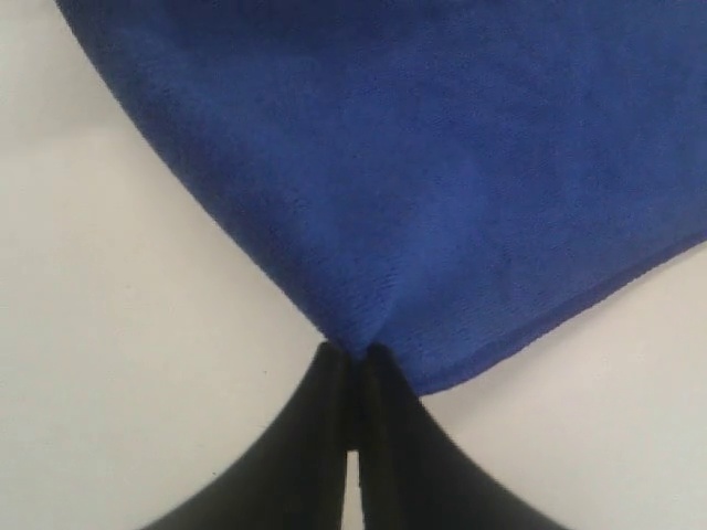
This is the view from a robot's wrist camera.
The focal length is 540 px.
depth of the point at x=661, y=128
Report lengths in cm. 23.9 cm
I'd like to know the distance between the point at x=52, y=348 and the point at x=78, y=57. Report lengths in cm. 10.1 cm
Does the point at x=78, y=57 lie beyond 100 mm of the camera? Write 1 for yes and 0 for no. 1
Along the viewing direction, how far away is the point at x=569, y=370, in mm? 233 mm
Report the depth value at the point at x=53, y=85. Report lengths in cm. 19.0 cm
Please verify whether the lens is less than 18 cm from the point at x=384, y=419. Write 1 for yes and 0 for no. 1
